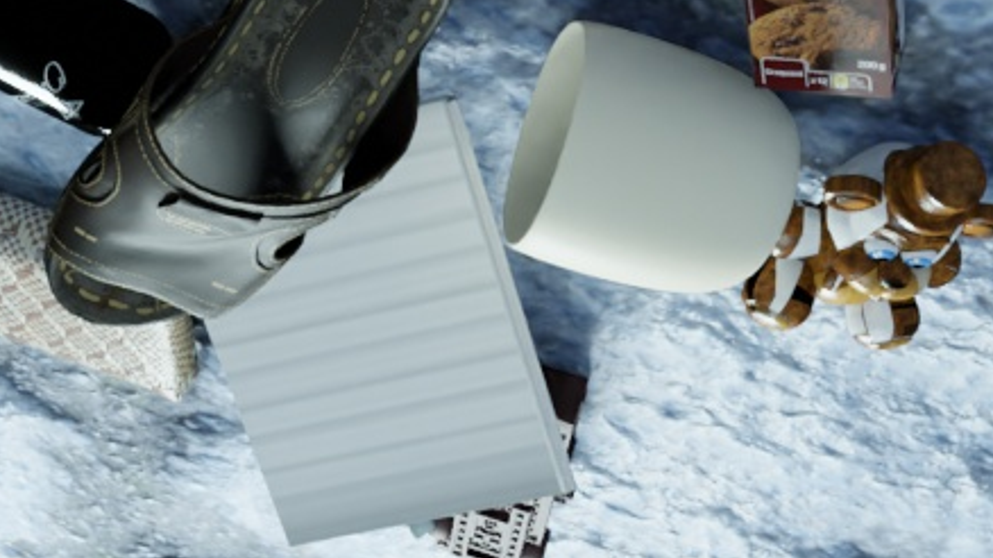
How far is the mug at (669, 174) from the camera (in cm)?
83.0
